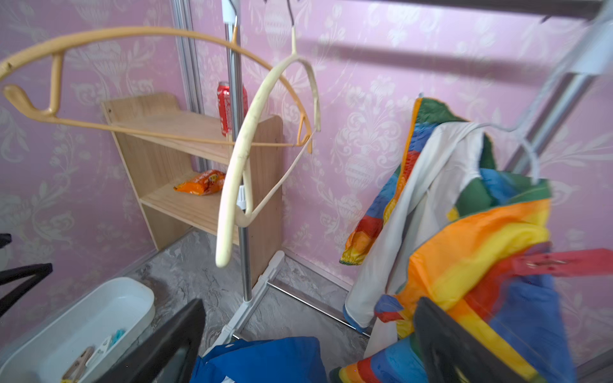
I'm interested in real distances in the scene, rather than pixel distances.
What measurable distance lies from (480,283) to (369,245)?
14.72 inches

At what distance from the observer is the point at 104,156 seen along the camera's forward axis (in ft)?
1.924

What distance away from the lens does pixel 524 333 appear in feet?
0.494

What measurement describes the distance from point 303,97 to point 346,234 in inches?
15.46

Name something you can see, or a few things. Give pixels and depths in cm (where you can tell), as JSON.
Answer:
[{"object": "white hanger", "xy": [534, 162]}, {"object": "red clothespin", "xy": [563, 262]}, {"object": "rainbow jacket", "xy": [465, 231], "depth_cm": 19.7}]

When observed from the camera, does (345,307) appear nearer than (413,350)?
No

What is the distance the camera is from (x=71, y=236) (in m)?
0.580

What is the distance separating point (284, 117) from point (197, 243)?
546 mm

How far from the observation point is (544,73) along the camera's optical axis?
337 mm

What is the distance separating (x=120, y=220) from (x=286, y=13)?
0.740 meters

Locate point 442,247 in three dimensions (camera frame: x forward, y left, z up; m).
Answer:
(0.208, -0.131, -0.053)

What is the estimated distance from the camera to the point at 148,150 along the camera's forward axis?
64.9 centimetres

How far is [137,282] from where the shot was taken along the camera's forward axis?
588mm

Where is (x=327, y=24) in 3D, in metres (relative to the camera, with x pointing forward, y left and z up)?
(0.462, -0.044, 0.329)

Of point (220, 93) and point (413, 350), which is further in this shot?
point (220, 93)

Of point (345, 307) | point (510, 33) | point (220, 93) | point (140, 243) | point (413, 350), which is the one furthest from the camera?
point (140, 243)

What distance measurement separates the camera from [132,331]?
512 millimetres

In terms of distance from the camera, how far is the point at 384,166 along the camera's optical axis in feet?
1.721
